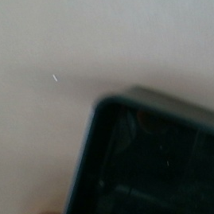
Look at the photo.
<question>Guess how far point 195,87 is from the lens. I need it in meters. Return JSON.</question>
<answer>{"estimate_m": 0.280}</answer>
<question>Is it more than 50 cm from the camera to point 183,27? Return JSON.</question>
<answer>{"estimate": false}</answer>
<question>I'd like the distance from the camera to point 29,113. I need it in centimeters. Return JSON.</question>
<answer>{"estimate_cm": 31.8}</answer>
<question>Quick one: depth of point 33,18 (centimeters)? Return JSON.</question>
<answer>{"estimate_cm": 29.4}</answer>
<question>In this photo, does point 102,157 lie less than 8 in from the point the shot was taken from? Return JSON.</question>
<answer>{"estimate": false}</answer>
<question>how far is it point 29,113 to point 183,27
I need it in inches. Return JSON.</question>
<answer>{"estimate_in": 6.7}</answer>
